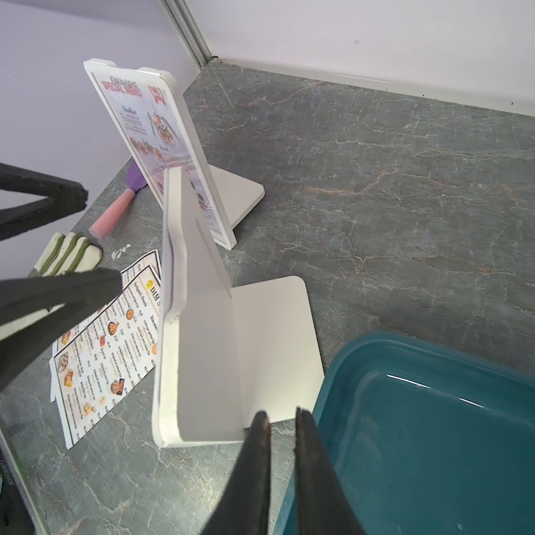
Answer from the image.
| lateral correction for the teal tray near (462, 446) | right 15.6cm |
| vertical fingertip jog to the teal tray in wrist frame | down 16.1cm |
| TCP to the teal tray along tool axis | 10.2cm |
